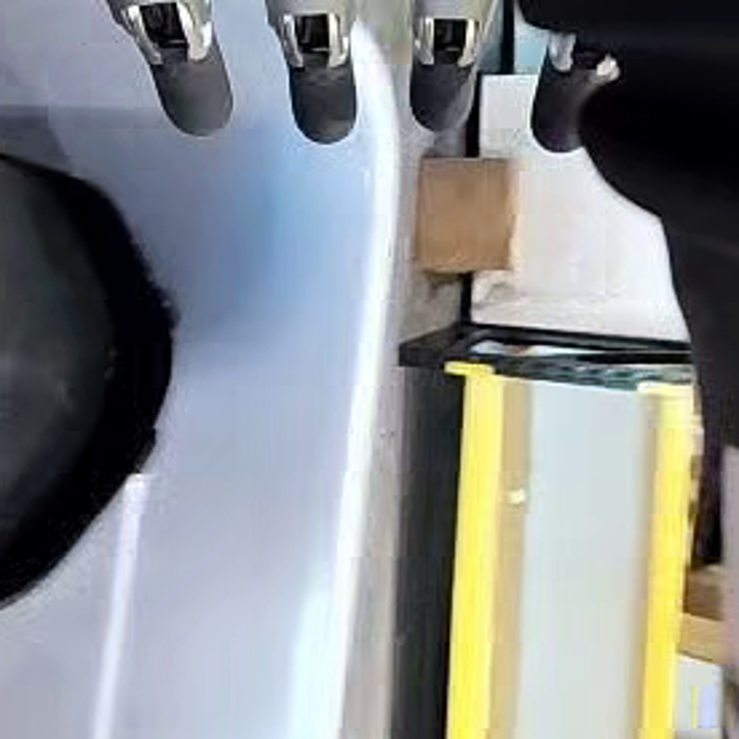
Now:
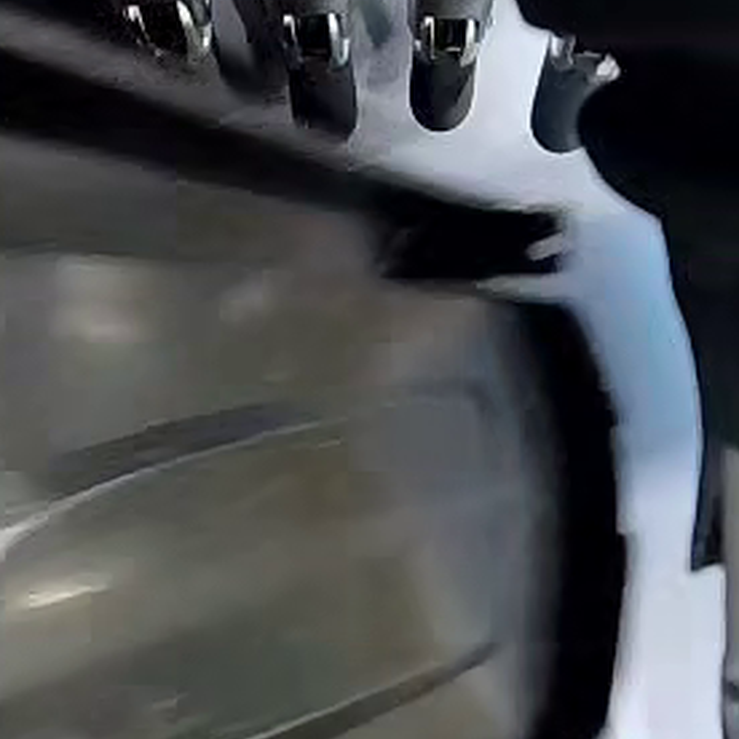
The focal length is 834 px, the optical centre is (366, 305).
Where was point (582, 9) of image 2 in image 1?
on the gripper
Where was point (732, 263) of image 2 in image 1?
on the gripper
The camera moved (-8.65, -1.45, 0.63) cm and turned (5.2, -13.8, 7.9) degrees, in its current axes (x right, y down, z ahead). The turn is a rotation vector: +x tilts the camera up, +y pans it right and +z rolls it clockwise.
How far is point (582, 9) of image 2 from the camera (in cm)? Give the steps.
In image 1: it moves with the camera, so can't triangulate
Depth by eye ≈ 6.1 cm
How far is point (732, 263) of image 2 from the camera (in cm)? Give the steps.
In image 1: it moves with the camera, so can't triangulate
Depth by eye ≈ 6.0 cm
